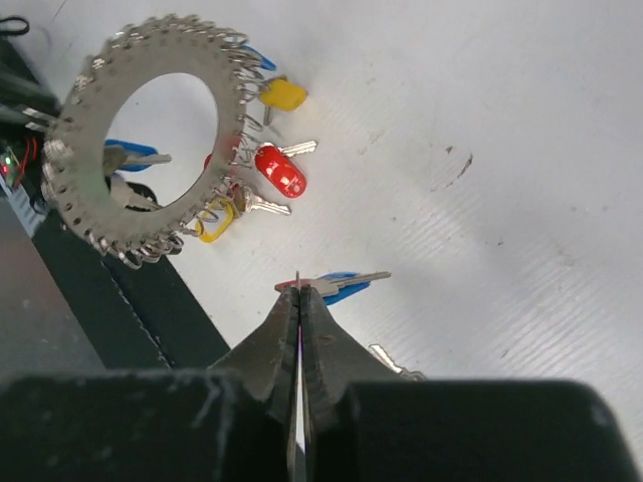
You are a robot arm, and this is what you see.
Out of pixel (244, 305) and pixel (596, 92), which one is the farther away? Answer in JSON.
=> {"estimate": "pixel (244, 305)"}
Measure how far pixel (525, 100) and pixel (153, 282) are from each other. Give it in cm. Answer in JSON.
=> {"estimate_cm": 33.3}
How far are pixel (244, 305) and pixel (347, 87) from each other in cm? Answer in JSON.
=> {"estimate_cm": 19.1}
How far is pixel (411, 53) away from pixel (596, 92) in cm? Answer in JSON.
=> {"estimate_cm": 12.0}
